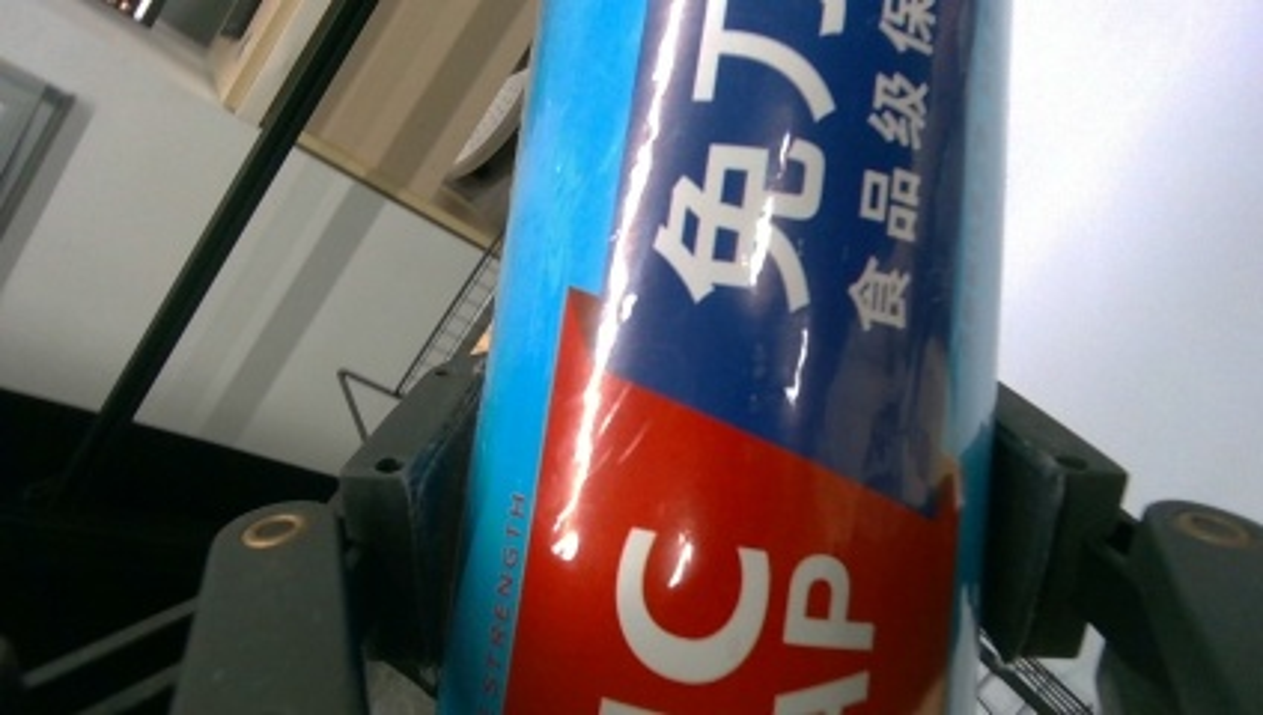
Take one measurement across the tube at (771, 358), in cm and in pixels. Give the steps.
Real span ≈ 5.5 cm
Edges: (492, 349), (992, 366)
Span in the image = √((992 - 492)² + (366 - 349)²) = 500 px
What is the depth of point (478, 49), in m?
1.28
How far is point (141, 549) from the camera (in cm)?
106.9
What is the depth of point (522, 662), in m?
0.06
